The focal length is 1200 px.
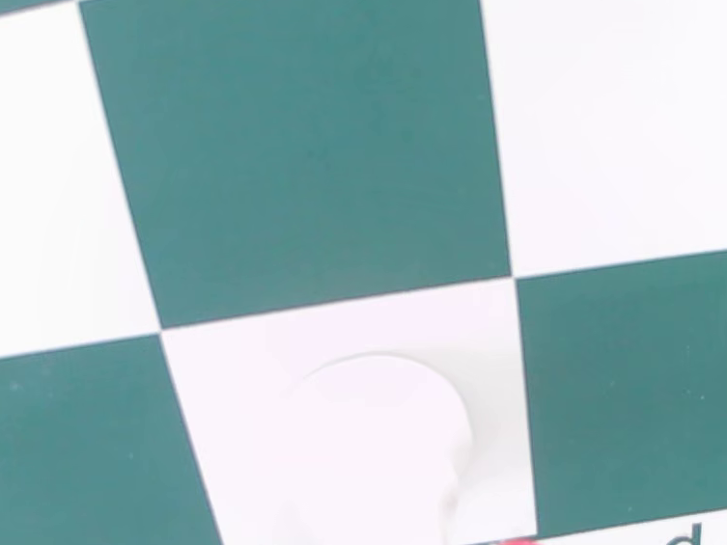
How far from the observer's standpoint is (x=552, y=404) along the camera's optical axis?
0.422 feet

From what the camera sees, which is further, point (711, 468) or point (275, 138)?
point (711, 468)

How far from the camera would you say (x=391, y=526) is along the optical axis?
0.387 ft

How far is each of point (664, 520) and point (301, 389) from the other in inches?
1.89

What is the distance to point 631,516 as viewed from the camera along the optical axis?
0.451ft

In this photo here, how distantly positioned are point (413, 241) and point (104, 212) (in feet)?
0.100

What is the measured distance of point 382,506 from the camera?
119 mm

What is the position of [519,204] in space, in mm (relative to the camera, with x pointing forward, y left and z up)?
(117, -15, 7)

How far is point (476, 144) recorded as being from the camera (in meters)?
0.113

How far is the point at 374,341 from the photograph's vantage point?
0.406ft

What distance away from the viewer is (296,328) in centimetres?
12.2

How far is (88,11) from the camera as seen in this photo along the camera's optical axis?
10.4 cm

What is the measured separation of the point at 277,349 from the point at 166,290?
0.52 inches

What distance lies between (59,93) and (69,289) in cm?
2.2

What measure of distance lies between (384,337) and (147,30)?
0.040m

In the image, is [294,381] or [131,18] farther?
[294,381]

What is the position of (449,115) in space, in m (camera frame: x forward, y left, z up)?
(0.111, -0.008, 0.015)

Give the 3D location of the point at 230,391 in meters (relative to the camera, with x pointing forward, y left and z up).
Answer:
(0.126, 0.014, -0.013)

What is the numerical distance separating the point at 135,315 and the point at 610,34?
0.181 ft

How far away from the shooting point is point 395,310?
122mm
